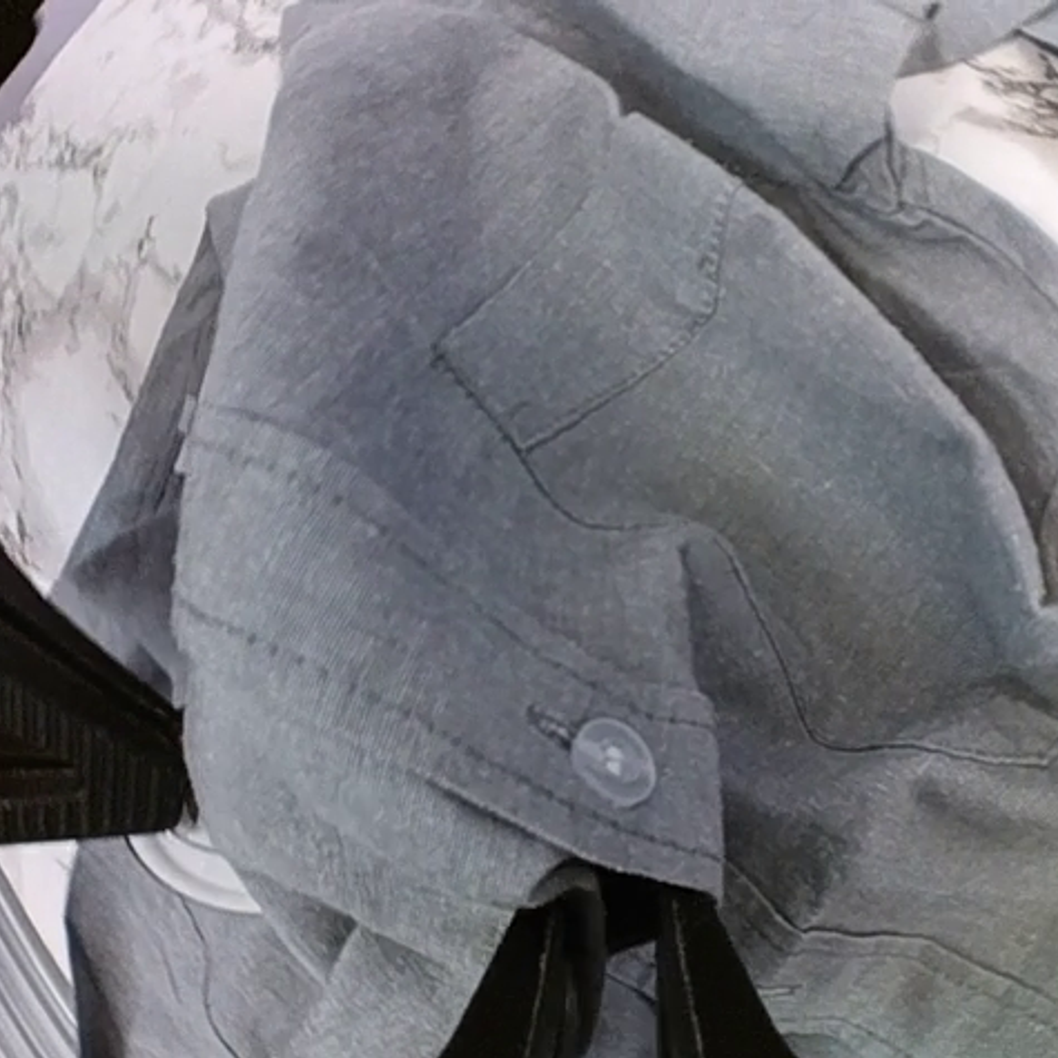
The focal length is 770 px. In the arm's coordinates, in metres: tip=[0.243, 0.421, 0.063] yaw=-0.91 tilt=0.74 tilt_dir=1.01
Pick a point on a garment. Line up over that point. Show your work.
Garment: at (647, 410)
Spot straight below the gripper: (600, 916)
Error right in the image ≈ 0.000 m
Error up in the image ≈ 0.083 m
Image right, in the arm's axes = (cos(yaw), sin(yaw)) = (cos(-0.91), sin(-0.91)) = (0.614, -0.790)
Image up, in the arm's axes = (-sin(yaw), cos(yaw)) = (0.790, 0.614)
Move = error right * image right + error up * image up = 0.000 * (0.614, -0.790) + 0.083 * (0.790, 0.614) = (0.066, 0.051) m
New position = tip + move = (0.243, 0.421) + (0.066, 0.051) = (0.309, 0.472) m
Length of the move = sqrt(0.066^2 + 0.051^2) = 0.083 m
Lined up before the move (within 0.02 m)? 0.083 >= 0.02, so no
